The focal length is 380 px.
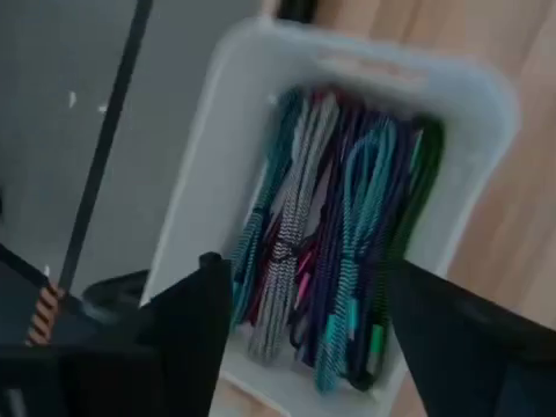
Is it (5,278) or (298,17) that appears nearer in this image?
(298,17)

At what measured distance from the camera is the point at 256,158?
227 mm

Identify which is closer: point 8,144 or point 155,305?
point 155,305

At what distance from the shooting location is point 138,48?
1256mm

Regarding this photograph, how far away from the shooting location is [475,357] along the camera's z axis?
0.219 ft

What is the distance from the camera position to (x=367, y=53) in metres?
0.156

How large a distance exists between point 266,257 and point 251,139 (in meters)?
0.070

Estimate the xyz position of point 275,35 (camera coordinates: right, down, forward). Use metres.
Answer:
(-0.001, -0.078, 0.169)

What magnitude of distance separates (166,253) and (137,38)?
1277mm

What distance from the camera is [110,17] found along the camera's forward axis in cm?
129.8

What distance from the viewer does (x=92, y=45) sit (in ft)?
4.374

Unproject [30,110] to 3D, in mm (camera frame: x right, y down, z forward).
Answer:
(-963, -381, 1463)

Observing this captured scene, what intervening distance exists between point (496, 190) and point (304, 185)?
0.347 ft

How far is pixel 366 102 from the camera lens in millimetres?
215

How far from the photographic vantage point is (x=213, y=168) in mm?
209

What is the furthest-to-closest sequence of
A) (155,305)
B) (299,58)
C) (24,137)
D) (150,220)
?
(24,137) > (150,220) > (299,58) > (155,305)

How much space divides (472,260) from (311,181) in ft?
0.331

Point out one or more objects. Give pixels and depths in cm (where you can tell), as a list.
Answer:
- USB-C cables (338, 233)
- white bin (247, 139): 21.5 cm
